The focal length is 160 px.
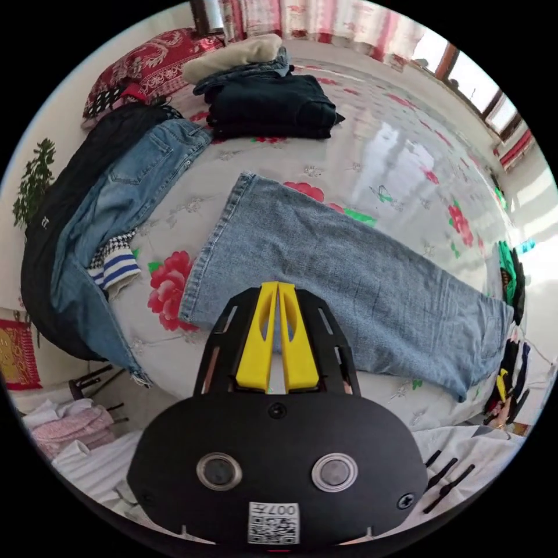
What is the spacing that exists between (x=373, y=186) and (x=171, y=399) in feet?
1.845

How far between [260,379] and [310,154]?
39.3 cm

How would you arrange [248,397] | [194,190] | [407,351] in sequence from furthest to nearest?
1. [194,190]
2. [407,351]
3. [248,397]

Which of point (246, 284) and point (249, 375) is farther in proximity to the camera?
point (246, 284)

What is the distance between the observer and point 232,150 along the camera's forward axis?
0.284 meters

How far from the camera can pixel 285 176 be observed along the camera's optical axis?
0.269 metres

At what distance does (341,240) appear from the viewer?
0.239m

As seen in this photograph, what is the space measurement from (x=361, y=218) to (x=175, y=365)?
15.61 inches

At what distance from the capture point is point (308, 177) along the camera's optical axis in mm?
271

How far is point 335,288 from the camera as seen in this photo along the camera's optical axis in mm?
225

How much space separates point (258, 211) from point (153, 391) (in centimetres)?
36.9

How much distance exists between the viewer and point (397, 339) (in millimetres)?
212

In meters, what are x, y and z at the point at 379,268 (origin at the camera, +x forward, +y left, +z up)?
(0.236, -0.162, 0.023)

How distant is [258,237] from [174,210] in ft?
0.604

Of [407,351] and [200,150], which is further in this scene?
[200,150]

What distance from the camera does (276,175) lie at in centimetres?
26.9

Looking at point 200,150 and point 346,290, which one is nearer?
point 346,290

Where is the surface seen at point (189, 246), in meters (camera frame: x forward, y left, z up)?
(0.242, 0.151, 0.061)

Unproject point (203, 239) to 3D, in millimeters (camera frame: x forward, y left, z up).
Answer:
(244, 126, 71)

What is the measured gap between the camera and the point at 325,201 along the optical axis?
0.857 feet

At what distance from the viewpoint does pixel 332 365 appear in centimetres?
6.6

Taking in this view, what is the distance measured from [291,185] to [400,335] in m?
0.318

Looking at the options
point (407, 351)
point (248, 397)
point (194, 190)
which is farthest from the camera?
point (194, 190)
